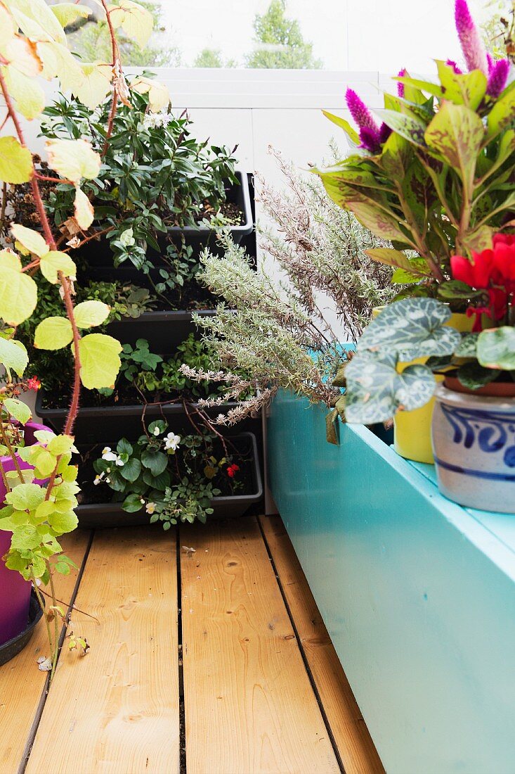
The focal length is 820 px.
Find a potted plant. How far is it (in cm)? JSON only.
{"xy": [170, 478], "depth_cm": 189.6}
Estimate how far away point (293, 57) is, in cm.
204.0
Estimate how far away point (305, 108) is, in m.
1.97
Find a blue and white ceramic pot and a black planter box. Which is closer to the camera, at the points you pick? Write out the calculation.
Blue and white ceramic pot: pixel (475, 448), depth ≈ 100.8 cm
Black planter box: pixel (124, 419), depth ≈ 188.0 cm
Compare the depths: 100.8 < 188.0
Closer to the camera: blue and white ceramic pot
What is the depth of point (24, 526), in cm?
137.2
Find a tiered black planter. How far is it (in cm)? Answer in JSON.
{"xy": [162, 346], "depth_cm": 189.8}
